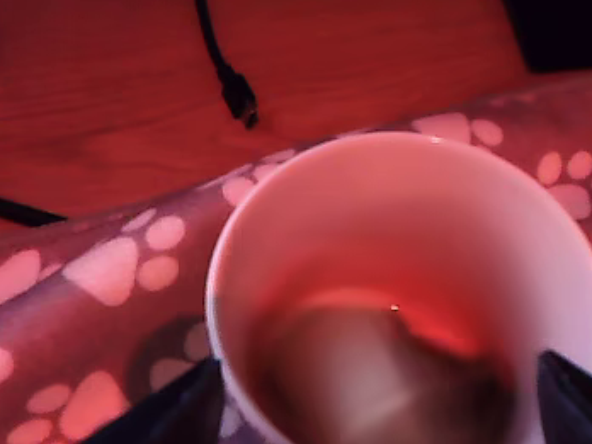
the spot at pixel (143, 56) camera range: 293 millimeters
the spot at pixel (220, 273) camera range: 157 millimeters
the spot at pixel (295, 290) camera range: 204 millimeters
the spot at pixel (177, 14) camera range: 305 millimeters
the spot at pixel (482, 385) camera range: 209 millimeters
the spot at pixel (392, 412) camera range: 209 millimeters
